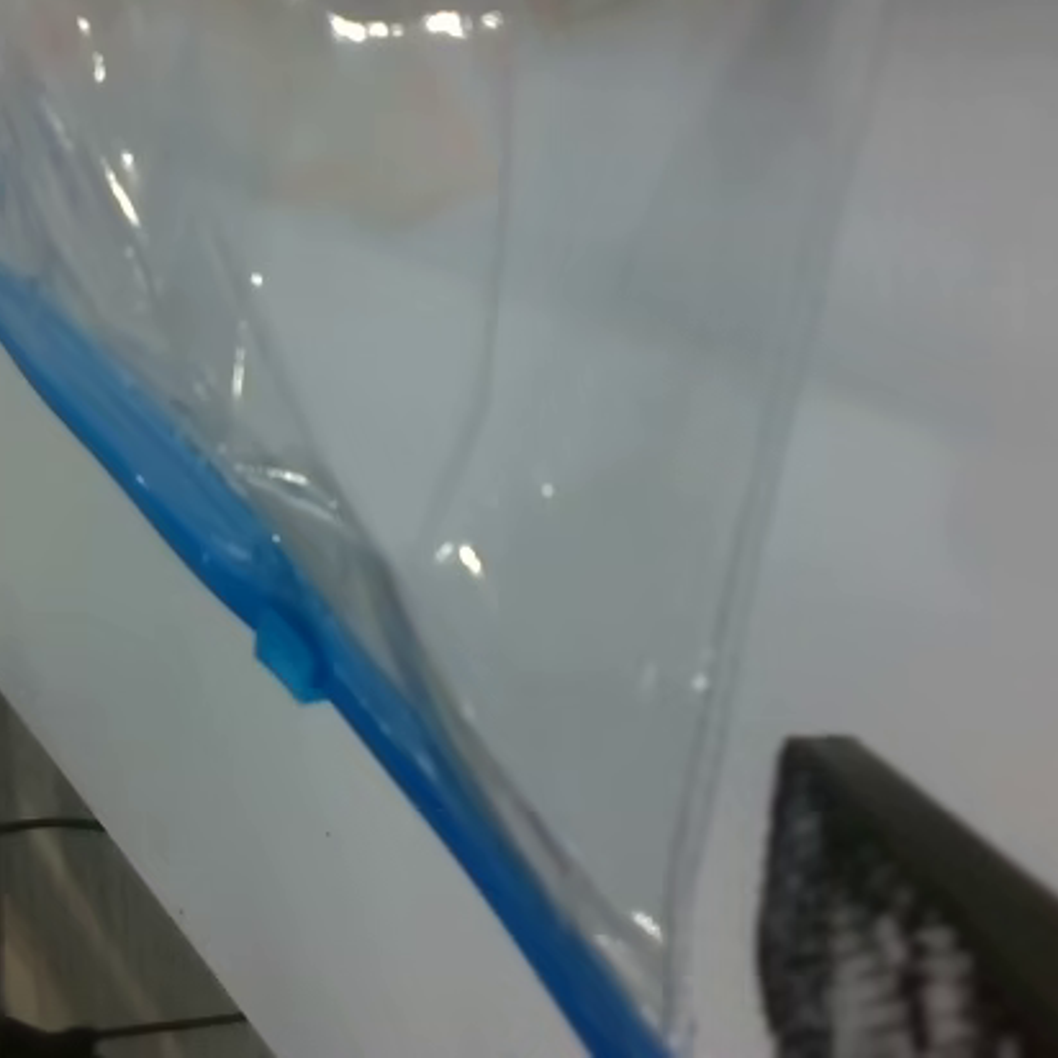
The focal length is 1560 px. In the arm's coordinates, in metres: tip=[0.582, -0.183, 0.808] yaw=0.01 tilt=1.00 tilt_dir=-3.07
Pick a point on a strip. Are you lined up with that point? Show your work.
Strip: at (157, 504)
Where the gripper would land if lowered straight down: (1016, 548)
Gap right in the picture ≈ -0.194 m
Gap up in the picture ≈ -0.083 m (measured parallel to the ground, though from here the point appears above the landing spot)
Picture right, in the arm's axes = (cos(yaw), sin(yaw)) = (cos(0.01), sin(0.01)) = (1.000, 0.010)
Picture up, in the arm's axes = (-sin(yaw), cos(yaw)) = (-0.010, 1.000)
Move = gap right × picture right + gap up × picture up = -0.194 × (1.000, 0.010) + (-0.083) × (-0.010, 1.000) = (-0.193, -0.085) m
Goal = tip + move = (0.582, -0.183) + (-0.193, -0.085) = (0.389, -0.268) m
Length of the move = √((-0.193)² + (-0.085)²) = 0.211 m
Lined up (within 0.02 m)? 0.211 ≥ 0.02, so no
